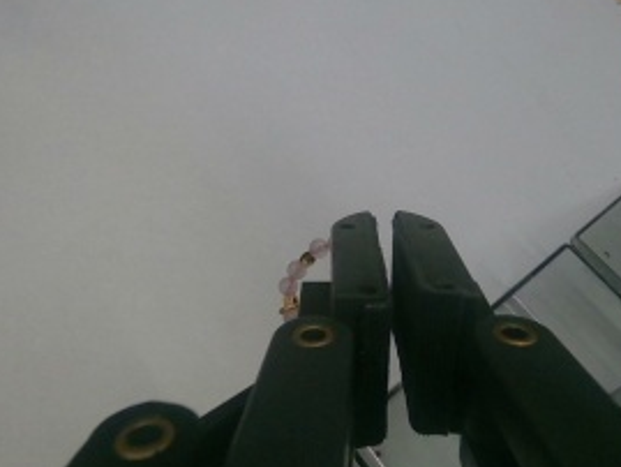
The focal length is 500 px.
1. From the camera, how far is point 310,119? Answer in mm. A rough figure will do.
275mm.
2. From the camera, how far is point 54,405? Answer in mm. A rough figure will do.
195mm.
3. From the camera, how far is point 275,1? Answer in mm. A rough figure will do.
317mm.
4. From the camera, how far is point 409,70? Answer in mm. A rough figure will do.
301mm.
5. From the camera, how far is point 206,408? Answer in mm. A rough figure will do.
201mm.
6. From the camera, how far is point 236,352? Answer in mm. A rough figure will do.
212mm.
